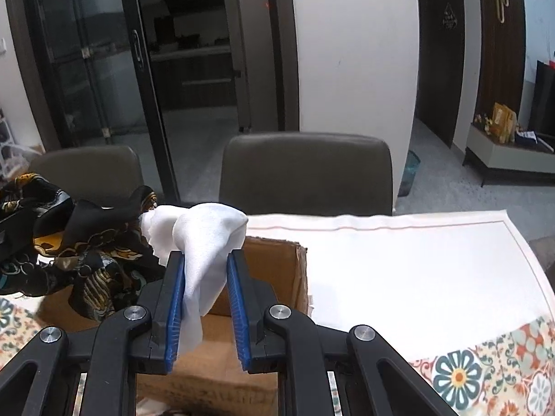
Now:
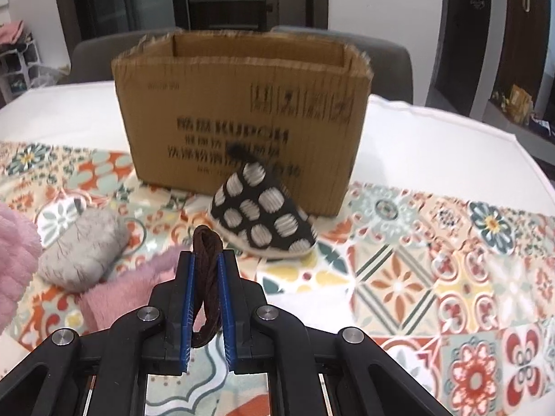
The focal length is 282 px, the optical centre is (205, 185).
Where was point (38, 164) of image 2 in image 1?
[5, 328]
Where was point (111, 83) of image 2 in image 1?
hidden
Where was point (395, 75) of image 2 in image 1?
[372, 174]
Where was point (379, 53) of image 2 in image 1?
[351, 151]
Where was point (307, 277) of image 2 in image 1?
out of view
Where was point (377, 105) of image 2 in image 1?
[350, 231]
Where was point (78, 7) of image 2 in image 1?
[44, 83]
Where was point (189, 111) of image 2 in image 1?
hidden
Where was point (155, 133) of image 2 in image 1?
hidden
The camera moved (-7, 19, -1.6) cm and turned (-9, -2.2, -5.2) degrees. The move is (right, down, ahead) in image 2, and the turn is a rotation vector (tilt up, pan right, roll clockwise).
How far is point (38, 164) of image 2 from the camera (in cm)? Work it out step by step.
Match in image 1: (5, 328)
Lens distortion: too large to triangulate
Estimated depth ≈ 40.3 cm
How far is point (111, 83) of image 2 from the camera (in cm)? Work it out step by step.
Match in image 1: hidden, so can't triangulate
Estimated depth ≈ 65.3 cm
